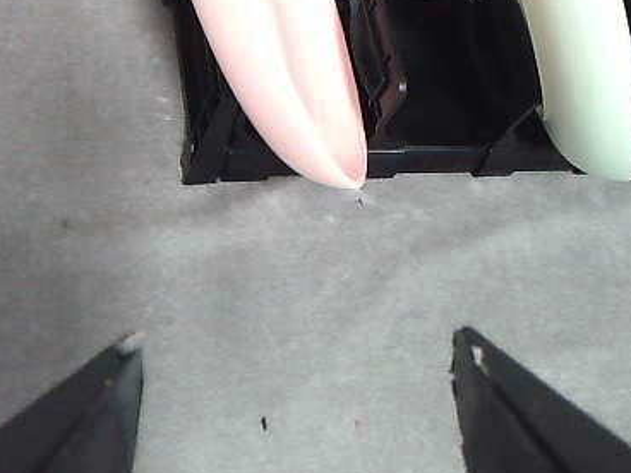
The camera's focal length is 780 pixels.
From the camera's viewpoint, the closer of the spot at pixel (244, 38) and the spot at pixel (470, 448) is the spot at pixel (470, 448).
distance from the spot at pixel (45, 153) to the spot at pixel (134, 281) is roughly 2.9 in
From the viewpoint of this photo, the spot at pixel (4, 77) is 14.2 in away.
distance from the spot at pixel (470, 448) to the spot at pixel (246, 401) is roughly 9.4 in
